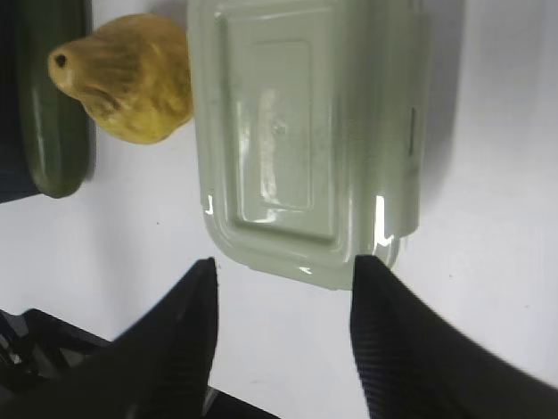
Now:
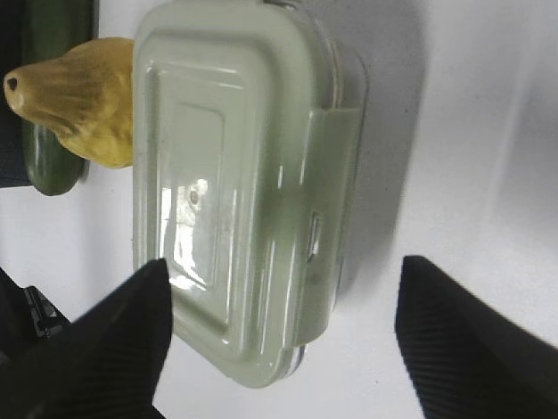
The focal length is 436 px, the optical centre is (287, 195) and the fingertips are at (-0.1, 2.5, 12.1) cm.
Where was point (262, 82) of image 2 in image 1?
out of view
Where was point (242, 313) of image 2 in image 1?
[349, 220]
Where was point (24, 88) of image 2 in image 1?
[74, 63]
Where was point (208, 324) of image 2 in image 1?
[308, 242]
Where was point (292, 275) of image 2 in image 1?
[400, 169]
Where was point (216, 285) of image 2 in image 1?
[314, 205]
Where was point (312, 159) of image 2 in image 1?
[409, 57]
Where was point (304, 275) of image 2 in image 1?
[408, 169]
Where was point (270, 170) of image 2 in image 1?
[370, 77]
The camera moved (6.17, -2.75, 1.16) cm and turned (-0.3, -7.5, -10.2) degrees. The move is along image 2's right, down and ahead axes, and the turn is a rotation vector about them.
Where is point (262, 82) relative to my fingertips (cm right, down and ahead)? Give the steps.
In image 1: out of view, so can't triangulate
Depth ≈ 13.4 cm
Right of the camera = (x − centre x) × depth ÷ focal length = (262 − 287) × 13.4 ÷ 436 = -0.8 cm
Down from the camera = (y − centre y) × depth ÷ focal length = (82 − 195) × 13.4 ÷ 436 = -3.5 cm
From the fingertips = (right, down, depth) − fingertips = (-0.8, -3.5, 13.4) − (-0.1, 2.5, 12.1) = (-0.7, -6.0, 1.3) cm
Between the fingers? no
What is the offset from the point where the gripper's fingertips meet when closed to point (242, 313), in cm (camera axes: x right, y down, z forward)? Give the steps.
In image 1: (349, 220)
Lens distortion: small
With the camera's turn undone = (349, 220) rotated by (0.3, 7.5, 10.2) degrees = (403, 234)
Disparity in x = 403 − 242 = 161 px
Pixels from centre = 403 − 287 = 116 px
Depth = (focal length × move right − pixels from centre × move ahead) ÷ disparity = (436 × 6.17 − 116 × 1.16) ÷ 161 = (2690.12 − 134.56) ÷ 161 = 2555.56 ÷ 161 = 15.9 cm
Right of the camera = (x − centre x) × depth ÷ focal length = (242 − 287) × 15.9 ÷ 436 = -1.6 cm
Down from the camera = (y − centre y) × depth ÷ focal length = (313 − 195) × 15.9 ÷ 436 = 4.3 cm
From the fingertips = (right, down, depth) − fingertips = (-1.6, 4.3, 15.9) − (-0.1, 2.5, 12.1) = (-1.5, 1.8, 3.8) cm
Between the fingers? no
